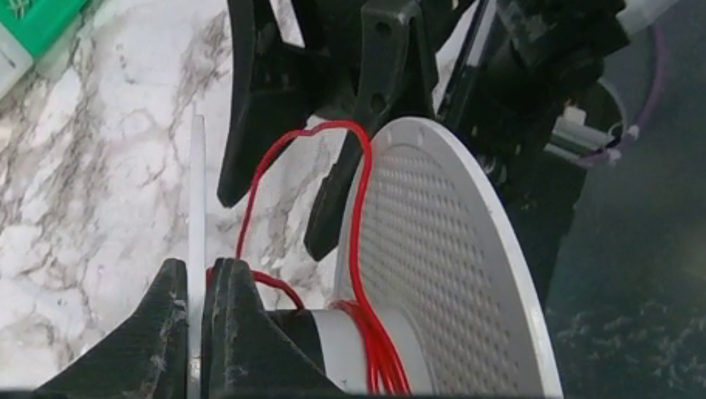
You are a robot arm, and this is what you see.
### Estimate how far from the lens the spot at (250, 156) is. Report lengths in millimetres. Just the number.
358

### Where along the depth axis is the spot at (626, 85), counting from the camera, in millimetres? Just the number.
655

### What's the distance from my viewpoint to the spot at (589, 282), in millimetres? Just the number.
574

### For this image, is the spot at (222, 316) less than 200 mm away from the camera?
Yes.

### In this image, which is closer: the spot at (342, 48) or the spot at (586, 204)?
spot at (342, 48)

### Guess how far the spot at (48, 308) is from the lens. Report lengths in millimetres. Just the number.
463

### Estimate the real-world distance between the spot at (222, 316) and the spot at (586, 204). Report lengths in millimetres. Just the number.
538

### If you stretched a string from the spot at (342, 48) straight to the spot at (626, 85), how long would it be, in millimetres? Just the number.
411

